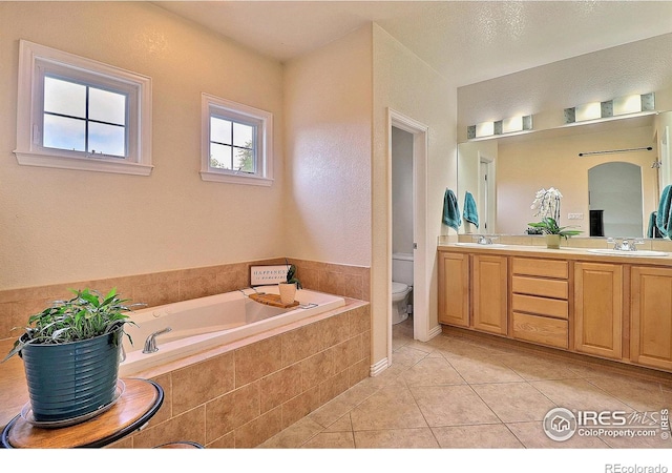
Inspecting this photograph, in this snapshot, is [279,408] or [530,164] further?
[530,164]

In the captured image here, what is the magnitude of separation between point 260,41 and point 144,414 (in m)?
2.78

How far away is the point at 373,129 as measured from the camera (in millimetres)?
2422

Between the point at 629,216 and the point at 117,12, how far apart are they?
412 centimetres

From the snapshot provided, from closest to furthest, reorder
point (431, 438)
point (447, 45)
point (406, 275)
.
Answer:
point (431, 438), point (447, 45), point (406, 275)

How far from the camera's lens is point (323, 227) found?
277cm

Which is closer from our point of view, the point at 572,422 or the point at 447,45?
the point at 572,422

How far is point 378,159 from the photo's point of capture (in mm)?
2471

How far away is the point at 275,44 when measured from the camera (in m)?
2.74

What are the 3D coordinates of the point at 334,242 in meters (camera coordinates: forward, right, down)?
(2.70, -0.01, 0.05)

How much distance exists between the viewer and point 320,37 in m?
2.62

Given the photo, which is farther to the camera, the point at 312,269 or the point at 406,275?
the point at 406,275

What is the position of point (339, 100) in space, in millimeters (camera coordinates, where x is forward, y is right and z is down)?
(2619, 30, -1113)

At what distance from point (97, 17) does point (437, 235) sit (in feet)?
10.3

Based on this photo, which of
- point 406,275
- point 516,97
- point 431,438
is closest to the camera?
point 431,438

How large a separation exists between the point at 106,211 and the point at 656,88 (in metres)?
4.18

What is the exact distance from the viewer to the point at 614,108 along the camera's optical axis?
8.91 ft

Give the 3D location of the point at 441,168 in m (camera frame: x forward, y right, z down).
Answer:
(3.29, 1.09, -0.70)

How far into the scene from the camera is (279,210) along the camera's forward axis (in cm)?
310

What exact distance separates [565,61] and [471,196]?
4.68 ft

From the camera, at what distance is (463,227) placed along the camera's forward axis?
3.54 metres

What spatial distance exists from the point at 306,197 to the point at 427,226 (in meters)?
1.20

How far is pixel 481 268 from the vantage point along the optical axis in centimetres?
302
